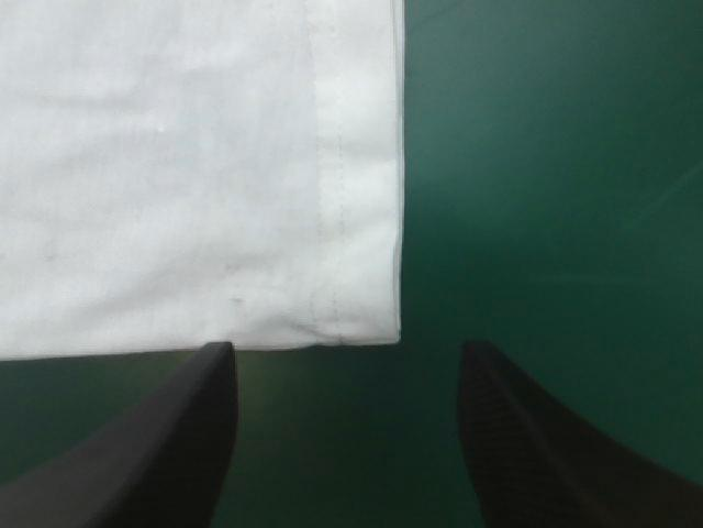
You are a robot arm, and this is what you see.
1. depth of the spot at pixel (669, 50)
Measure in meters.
0.135 m.
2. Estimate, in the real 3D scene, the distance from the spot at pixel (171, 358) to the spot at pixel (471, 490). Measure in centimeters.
9.5 cm.
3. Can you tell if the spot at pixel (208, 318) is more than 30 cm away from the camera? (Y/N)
N.
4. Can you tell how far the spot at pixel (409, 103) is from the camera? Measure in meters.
0.137 m.
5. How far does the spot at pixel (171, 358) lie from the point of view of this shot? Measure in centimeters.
14.9 cm.
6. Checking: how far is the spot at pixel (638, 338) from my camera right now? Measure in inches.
6.0 in.
